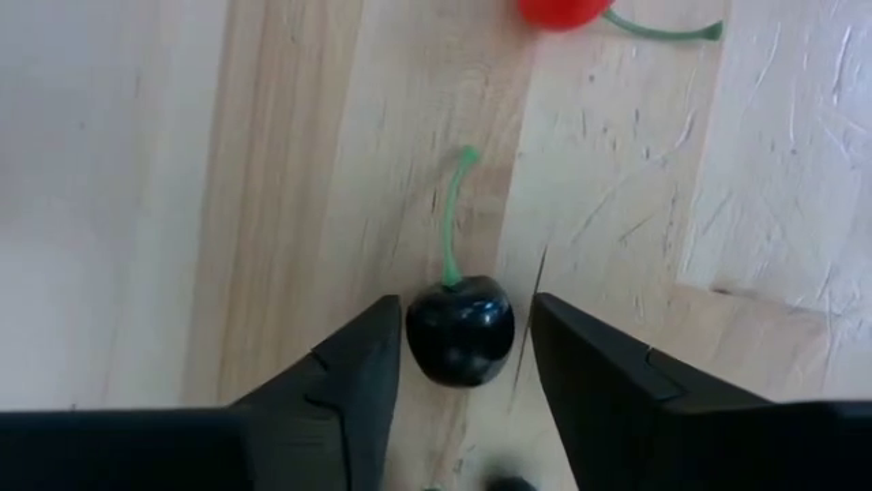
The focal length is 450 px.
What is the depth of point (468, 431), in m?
0.113
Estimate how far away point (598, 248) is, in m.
0.112
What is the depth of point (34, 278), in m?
0.110
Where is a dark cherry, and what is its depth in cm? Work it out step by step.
Pixel: (458, 315)
Edge pixels: (411, 347), (514, 320)
Span in pixels = √((514 - 411)² + (347 - 320)²) = 106 px
Actual span ≈ 2.3 cm
Depth = focal length · actual span / span in pixels = 450 · 2.3 / 106 = 9.8 cm
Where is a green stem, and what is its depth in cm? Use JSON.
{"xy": [710, 33], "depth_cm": 11.0}
